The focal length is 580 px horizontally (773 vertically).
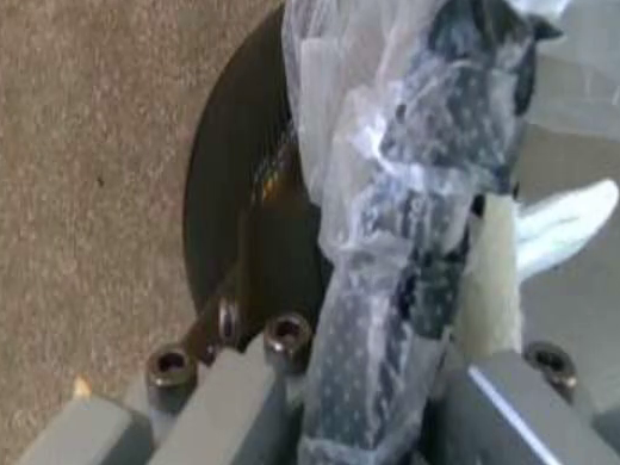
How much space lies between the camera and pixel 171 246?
36.0 cm

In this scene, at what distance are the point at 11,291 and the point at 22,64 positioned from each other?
9.8 centimetres

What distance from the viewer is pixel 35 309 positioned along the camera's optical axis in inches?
12.90

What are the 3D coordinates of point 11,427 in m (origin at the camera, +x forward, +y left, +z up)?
(0.325, 0.173, -0.085)

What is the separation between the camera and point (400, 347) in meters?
0.096

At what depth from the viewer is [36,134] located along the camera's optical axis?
324mm

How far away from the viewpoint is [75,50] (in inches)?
13.02

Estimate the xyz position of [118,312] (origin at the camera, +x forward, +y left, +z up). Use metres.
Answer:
(0.348, 0.117, -0.037)

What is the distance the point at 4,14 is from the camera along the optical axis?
0.313 metres

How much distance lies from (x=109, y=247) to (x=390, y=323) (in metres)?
0.283

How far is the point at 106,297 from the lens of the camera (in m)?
0.345

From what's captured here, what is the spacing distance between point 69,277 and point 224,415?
0.282m

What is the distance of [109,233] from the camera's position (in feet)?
1.129

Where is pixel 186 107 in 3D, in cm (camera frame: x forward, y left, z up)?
(36.1, 7.8, 5.9)

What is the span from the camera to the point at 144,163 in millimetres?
351
